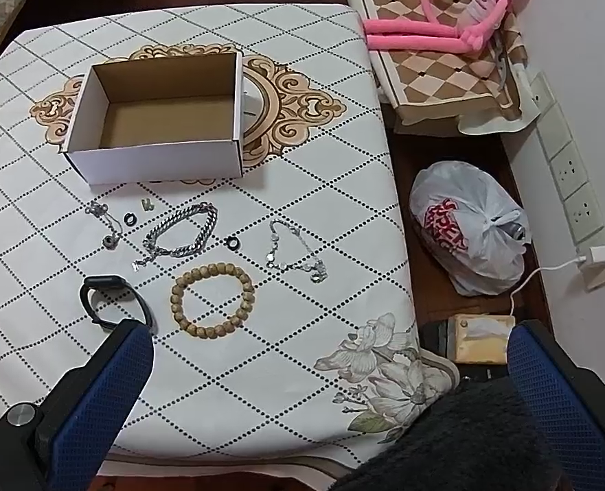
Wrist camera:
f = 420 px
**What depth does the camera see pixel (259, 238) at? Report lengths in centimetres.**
The depth is 42.0 centimeters.

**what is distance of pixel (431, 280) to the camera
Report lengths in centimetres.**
About 86.7 centimeters from the camera.

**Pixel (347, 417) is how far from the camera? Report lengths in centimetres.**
36.2 centimeters or so.

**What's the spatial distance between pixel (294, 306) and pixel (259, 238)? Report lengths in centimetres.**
It's about 7.6 centimeters.

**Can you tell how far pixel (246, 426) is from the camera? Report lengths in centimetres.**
Roughly 35.5 centimeters.

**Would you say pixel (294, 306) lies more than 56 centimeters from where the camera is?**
no

